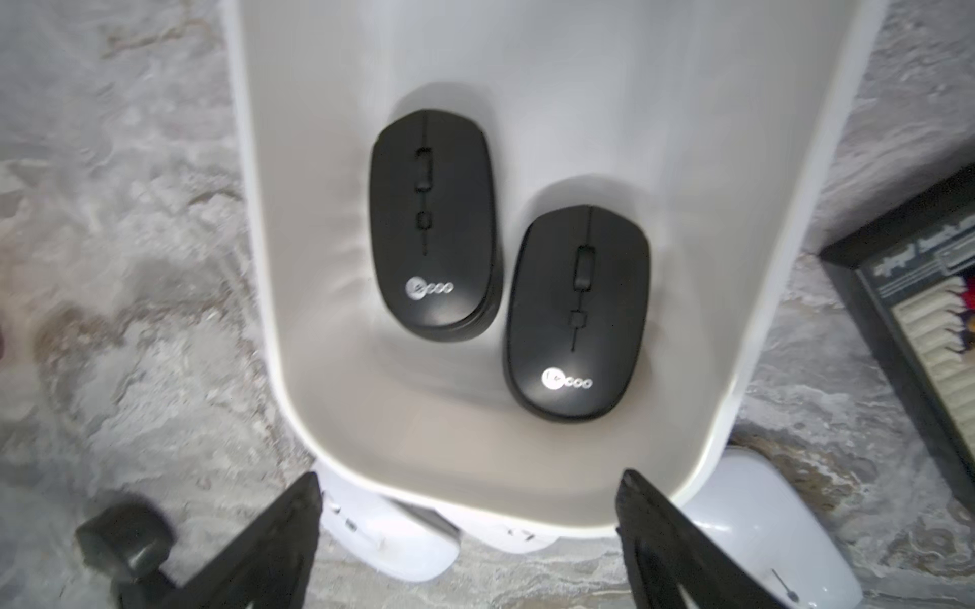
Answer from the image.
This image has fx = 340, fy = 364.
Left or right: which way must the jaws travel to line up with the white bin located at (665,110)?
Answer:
right
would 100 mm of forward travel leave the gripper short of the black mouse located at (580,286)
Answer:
no
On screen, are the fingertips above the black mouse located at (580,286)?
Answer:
no
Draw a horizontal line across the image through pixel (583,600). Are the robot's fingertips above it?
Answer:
yes
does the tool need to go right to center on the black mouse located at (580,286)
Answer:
yes
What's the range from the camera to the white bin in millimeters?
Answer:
roughly 143 mm
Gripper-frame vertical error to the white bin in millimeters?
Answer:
up by 90 mm
